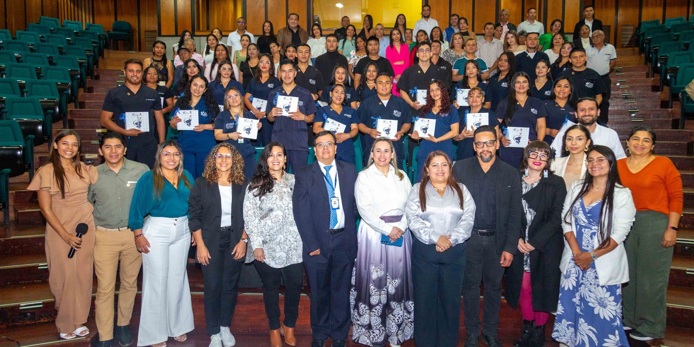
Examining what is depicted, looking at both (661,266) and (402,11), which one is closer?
(661,266)

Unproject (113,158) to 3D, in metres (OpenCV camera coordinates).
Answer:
(-2.04, -0.13, 4.02)

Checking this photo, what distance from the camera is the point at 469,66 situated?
6.55 meters

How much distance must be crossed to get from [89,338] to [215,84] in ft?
12.1

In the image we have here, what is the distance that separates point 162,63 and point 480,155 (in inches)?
240

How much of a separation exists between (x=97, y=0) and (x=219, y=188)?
1685cm

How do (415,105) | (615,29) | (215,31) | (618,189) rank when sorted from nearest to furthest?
(618,189), (415,105), (215,31), (615,29)

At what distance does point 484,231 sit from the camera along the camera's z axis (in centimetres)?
387

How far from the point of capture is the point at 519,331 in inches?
173

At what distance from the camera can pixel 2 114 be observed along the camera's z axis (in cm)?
594

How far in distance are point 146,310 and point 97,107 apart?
583 centimetres

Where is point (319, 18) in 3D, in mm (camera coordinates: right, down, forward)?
(-883, -5023, 14953)

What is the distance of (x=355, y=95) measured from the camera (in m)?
6.43

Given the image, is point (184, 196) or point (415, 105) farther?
point (415, 105)

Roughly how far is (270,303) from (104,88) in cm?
760

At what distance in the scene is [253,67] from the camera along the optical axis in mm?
7535

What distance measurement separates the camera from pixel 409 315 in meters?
4.07

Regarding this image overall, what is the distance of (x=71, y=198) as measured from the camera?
13.1 feet

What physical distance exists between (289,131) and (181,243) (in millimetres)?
2056

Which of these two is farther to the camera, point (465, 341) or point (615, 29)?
point (615, 29)

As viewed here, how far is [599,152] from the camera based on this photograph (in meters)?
3.72

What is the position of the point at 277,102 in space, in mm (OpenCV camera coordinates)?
(-829, -845, 5500)

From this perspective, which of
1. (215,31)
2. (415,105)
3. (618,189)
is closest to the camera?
(618,189)
